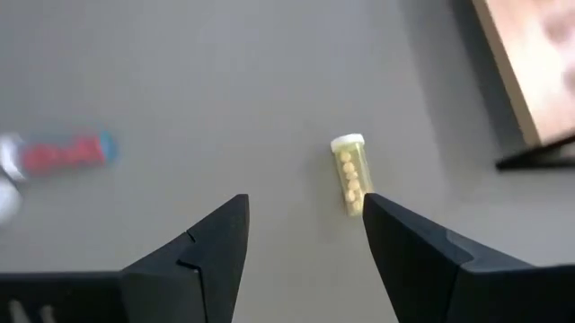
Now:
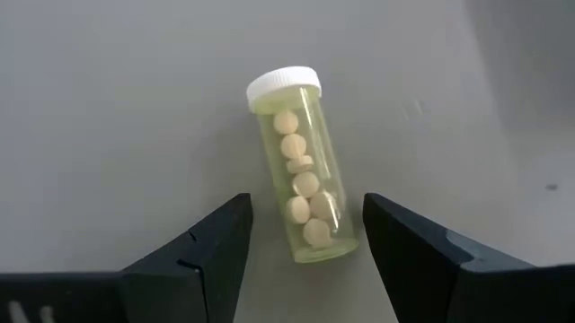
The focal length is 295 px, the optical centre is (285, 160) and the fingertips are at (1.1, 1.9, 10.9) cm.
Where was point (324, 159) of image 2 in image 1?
[367, 176]
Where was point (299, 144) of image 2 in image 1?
[351, 167]
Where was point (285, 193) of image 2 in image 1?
[345, 188]
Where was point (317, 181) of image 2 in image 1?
[358, 183]
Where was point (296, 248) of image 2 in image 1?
[350, 211]
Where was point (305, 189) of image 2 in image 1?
[353, 187]
